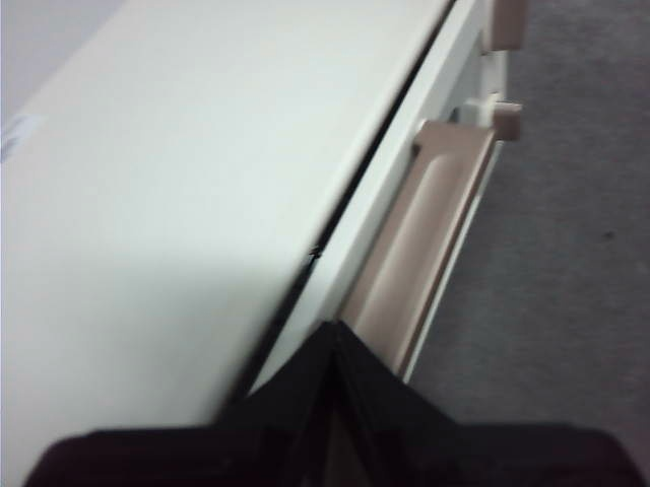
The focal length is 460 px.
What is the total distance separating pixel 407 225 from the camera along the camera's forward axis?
0.15 metres

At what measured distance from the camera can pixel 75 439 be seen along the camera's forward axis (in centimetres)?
5.7

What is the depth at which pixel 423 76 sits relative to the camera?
16.3 centimetres

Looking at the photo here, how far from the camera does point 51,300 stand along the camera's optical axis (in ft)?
0.54

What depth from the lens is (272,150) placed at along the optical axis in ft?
0.55

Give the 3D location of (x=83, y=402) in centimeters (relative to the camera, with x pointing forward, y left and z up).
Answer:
(14.2, 7.7, -4.9)

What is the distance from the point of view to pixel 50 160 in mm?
202

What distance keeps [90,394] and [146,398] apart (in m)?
0.02

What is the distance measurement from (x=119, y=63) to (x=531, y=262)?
0.909 ft

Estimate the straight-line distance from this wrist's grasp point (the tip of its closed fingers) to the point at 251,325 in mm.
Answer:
30

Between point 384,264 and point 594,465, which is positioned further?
point 384,264

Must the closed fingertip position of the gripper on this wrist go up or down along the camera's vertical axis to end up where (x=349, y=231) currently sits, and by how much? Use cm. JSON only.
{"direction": "up", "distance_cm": 3.3}

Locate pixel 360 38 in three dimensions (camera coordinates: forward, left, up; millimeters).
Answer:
(179, -11, 80)

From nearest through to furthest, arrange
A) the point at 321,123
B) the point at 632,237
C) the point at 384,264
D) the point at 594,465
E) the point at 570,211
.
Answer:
the point at 594,465 → the point at 384,264 → the point at 321,123 → the point at 632,237 → the point at 570,211

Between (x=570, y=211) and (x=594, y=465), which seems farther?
(x=570, y=211)

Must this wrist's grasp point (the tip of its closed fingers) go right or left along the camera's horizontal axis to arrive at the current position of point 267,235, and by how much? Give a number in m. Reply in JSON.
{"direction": "left", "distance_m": 0.022}

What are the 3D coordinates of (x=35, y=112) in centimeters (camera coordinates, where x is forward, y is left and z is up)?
(22.6, 14.5, 6.5)

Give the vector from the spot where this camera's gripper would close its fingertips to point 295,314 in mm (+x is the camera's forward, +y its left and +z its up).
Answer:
(11, 12, 9)

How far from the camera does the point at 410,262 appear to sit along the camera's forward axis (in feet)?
0.46

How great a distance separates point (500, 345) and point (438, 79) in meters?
0.20

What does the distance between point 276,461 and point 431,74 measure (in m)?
0.14

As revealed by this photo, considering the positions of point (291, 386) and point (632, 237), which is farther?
point (632, 237)

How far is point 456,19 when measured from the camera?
6.79 inches

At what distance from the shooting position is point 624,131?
35.3cm

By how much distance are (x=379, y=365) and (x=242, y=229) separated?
74 mm

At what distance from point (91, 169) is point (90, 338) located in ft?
0.25

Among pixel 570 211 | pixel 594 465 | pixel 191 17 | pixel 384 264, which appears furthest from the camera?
pixel 570 211
